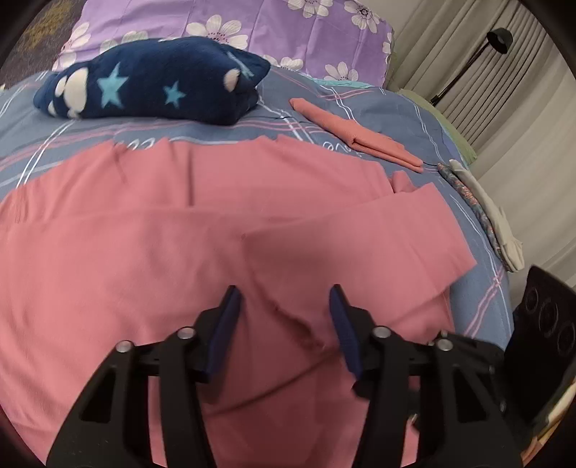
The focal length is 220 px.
### Say whether the pink cloth at (302, 331) is located less than 100 millimeters from the camera that shot this. (yes/no)
no

### Is the large pink garment at (144, 252) farther from the camera than the folded salmon cloth at (356, 136), or is it the other way around?
the folded salmon cloth

### the depth at the blue-grey bedspread at (396, 104) in mm?
595 millimeters

### Nearer to camera: the point at (232, 81), or the point at (293, 94)?
the point at (232, 81)

### From this vantage point, how far off is the point at (473, 203) in mm?
369 millimeters

### Which is the closer of the two, the folded navy star blanket at (151, 82) or the point at (358, 325)?
the point at (358, 325)

### I'm trying to figure out if the point at (304, 55) or the point at (403, 131) is closer to the camera. Which?
the point at (403, 131)

